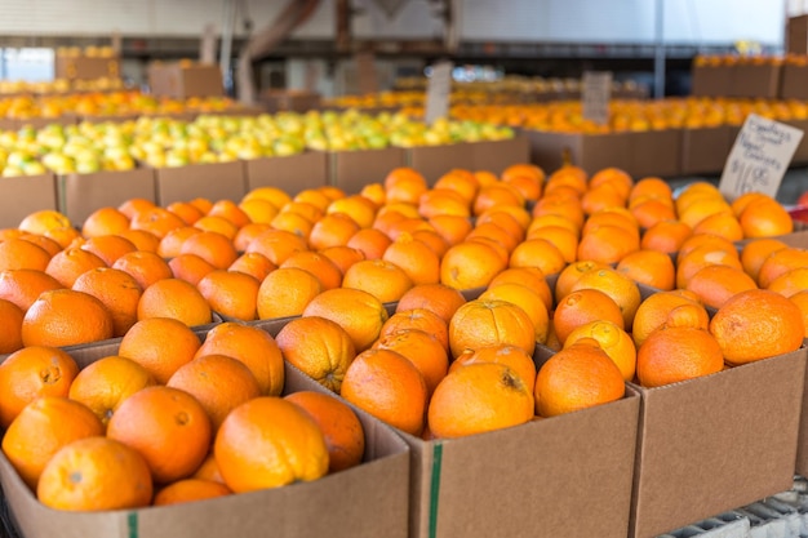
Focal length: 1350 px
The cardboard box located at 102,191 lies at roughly 338 centimetres from the camera.
